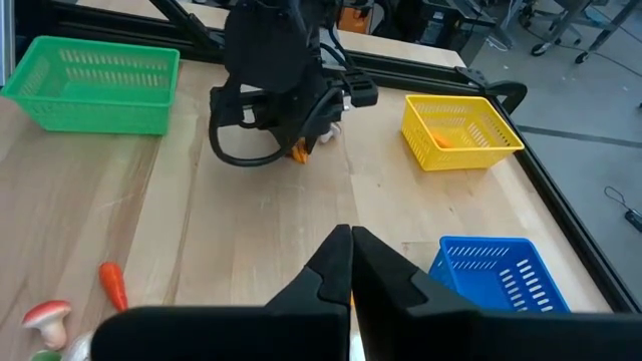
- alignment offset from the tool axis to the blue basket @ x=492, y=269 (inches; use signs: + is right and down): (7.2, 6.6)
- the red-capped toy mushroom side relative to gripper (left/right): left
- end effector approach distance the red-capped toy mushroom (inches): 3.4
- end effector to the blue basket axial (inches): 8.5
